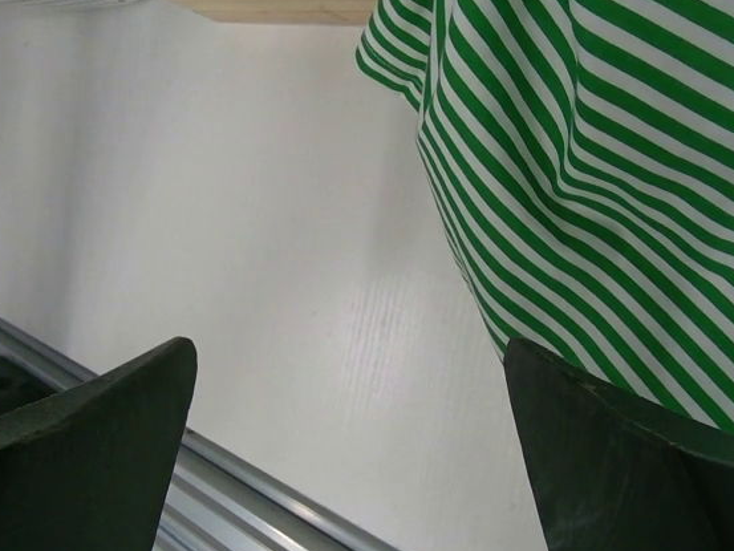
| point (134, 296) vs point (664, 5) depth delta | 12.2 inches. |
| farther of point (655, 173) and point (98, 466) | Point (655, 173). |
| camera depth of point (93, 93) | 19.1 inches. |
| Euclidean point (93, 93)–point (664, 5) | 19.3 inches. |
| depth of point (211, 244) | 15.8 inches. |
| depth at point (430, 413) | 12.0 inches. |
